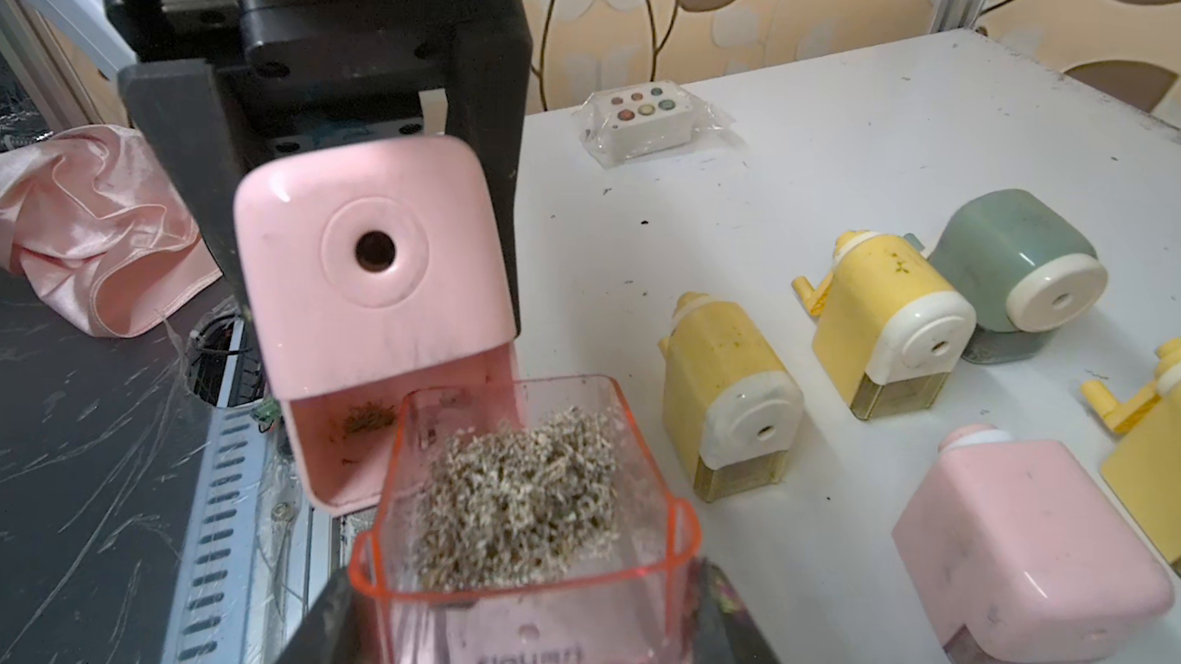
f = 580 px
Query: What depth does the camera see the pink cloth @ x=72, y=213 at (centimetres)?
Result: 47.9cm
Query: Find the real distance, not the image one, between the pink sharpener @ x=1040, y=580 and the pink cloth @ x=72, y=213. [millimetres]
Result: 642mm
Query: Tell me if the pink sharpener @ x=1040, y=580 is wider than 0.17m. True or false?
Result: False
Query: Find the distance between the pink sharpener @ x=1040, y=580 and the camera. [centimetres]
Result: 21.1cm
